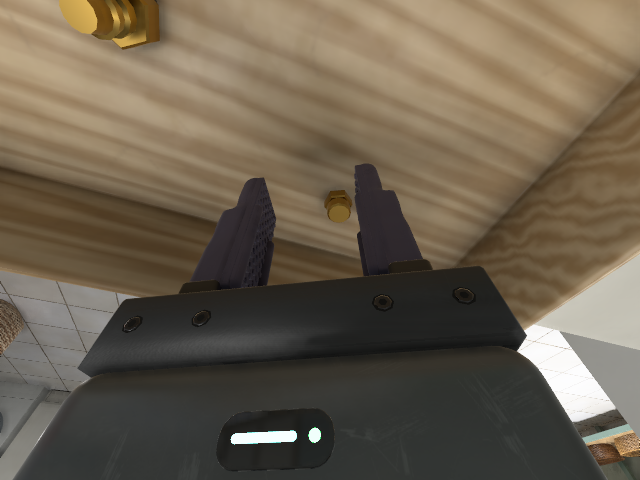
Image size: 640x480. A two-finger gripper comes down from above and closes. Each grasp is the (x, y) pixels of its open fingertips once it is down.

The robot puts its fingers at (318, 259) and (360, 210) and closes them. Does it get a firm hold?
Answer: No

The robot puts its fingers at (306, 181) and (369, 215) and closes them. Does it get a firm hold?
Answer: Yes

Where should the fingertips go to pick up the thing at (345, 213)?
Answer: [[311, 203], [364, 198]]

